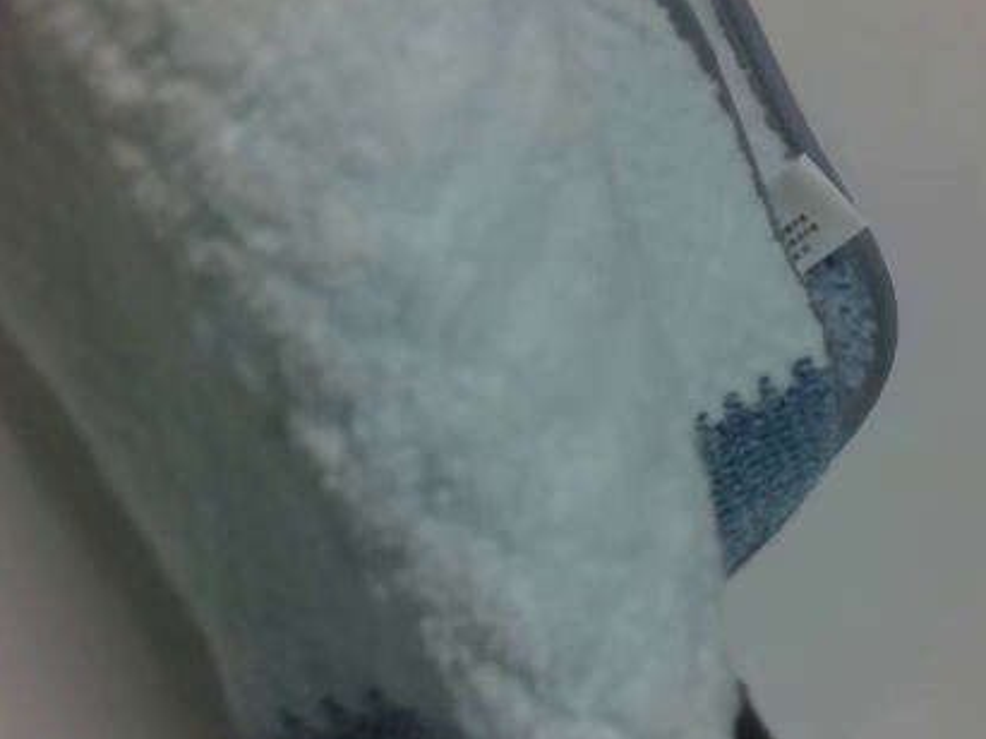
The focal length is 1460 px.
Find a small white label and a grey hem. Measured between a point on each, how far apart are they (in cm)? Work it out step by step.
Small white label: pixel (814, 209), depth ≈ 30.4 cm
Grey hem: pixel (884, 322), depth ≈ 32.3 cm
Difference in the image plane ≈ 2.9 cm
Depth difference = 32.3 - 30.4 = 1.9 cm
Total distance = sqrt(difference in the image plane^2 + depth difference^2) = sqrt(2.9^2 + 1.9^2) = 3.5 cm
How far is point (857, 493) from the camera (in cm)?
32.8
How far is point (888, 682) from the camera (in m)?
0.336
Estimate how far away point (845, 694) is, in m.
0.331
